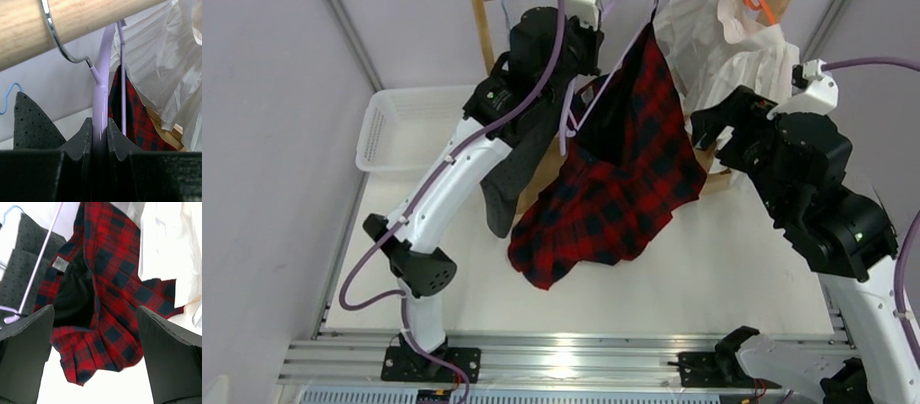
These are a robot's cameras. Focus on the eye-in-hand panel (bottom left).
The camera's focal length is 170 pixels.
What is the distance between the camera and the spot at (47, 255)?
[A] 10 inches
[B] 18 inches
[B] 18 inches
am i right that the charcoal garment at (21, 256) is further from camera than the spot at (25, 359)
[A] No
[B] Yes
[B] Yes
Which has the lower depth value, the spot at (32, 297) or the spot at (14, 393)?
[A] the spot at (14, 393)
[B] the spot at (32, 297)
[A] the spot at (14, 393)
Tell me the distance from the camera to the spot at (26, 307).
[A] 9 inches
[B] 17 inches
[B] 17 inches
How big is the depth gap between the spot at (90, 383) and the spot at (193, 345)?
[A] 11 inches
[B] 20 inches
[B] 20 inches
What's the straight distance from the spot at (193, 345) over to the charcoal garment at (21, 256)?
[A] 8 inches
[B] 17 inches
[B] 17 inches
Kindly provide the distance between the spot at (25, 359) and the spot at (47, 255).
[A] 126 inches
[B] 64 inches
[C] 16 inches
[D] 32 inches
[C] 16 inches
